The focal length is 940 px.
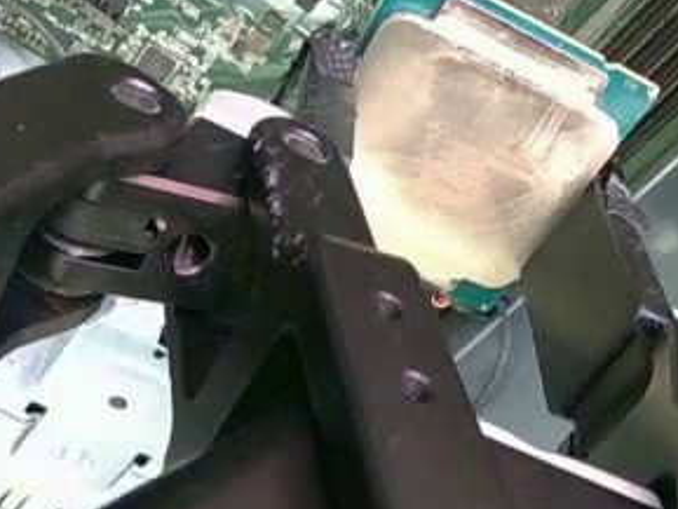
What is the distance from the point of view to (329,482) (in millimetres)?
75

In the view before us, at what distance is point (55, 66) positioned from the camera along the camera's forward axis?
10.1 cm

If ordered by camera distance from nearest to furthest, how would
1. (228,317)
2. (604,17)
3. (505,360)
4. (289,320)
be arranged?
(289,320) → (228,317) → (604,17) → (505,360)

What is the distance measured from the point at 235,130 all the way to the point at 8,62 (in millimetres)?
248

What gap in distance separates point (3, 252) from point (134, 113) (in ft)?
0.068

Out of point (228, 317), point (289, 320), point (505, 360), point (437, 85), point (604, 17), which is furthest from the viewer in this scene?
point (505, 360)

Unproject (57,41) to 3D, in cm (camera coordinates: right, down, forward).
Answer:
(-9.6, -7.3, 32.0)

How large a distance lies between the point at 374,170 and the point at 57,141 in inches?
2.47

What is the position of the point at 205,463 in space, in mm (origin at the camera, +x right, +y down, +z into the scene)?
(-10, 16, 74)

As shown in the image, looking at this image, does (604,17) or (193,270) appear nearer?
(193,270)

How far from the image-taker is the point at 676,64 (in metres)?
0.306

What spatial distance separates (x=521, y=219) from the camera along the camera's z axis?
0.150 m

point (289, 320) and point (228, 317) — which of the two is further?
point (228, 317)

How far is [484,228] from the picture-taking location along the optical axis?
151mm

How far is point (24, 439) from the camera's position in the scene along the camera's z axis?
1.059 ft

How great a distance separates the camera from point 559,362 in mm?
139

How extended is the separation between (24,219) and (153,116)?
2.0 cm

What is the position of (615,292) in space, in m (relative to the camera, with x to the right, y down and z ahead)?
(0.040, 0.005, 0.132)

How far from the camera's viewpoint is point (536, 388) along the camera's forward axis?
329 mm

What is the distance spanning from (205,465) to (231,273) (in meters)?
0.042

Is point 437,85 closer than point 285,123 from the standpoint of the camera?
No

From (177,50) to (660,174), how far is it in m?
0.176

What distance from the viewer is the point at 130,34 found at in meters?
0.316
